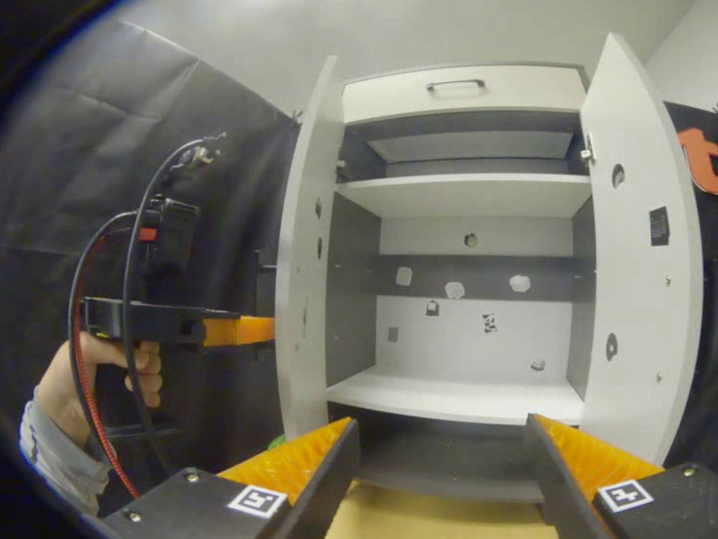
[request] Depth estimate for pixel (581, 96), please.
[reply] about 15.0 inches
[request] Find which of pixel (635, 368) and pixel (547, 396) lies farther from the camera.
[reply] pixel (547, 396)
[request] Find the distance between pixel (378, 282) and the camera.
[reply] about 28.3 inches
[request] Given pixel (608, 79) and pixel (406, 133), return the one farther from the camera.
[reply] pixel (406, 133)
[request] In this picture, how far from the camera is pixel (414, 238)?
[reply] about 27.2 inches
